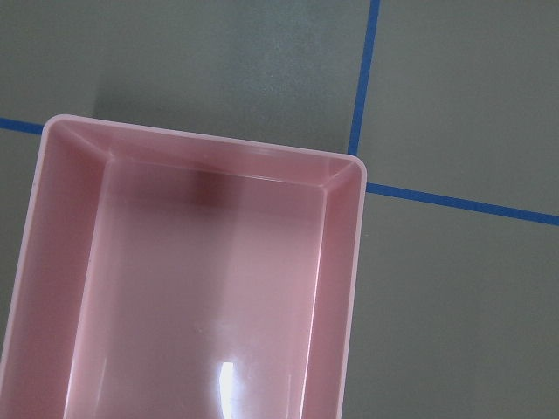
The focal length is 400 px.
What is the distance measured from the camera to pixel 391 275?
41.0 cm

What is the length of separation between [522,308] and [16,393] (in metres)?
0.464

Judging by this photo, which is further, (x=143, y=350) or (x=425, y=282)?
(x=425, y=282)

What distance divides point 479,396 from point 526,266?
142mm

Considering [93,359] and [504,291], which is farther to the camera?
[504,291]

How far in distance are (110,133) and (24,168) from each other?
0.134m

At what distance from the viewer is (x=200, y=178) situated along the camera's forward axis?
0.401 m

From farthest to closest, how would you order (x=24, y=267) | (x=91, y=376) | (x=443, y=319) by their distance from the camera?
(x=443, y=319) → (x=91, y=376) → (x=24, y=267)

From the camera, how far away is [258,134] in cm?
41.2

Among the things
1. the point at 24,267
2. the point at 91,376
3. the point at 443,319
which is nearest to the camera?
the point at 24,267

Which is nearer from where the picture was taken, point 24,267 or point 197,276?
point 24,267

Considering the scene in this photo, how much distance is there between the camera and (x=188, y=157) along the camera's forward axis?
36.2cm

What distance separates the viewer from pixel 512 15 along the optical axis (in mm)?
445

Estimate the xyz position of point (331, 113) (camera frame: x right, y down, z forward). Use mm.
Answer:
(53, -98, 419)

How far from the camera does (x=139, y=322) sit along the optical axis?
0.384 metres

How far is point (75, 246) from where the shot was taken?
357 millimetres

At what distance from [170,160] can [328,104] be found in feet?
0.560

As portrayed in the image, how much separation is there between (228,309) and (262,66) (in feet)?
0.814

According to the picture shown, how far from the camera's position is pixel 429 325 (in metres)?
0.409

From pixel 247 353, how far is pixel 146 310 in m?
0.106

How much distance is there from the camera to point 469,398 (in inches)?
15.97

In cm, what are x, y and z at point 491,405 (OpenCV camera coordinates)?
(21.3, 20.0, 40.7)

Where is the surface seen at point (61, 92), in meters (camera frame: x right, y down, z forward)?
(-0.217, -0.114, 0.400)
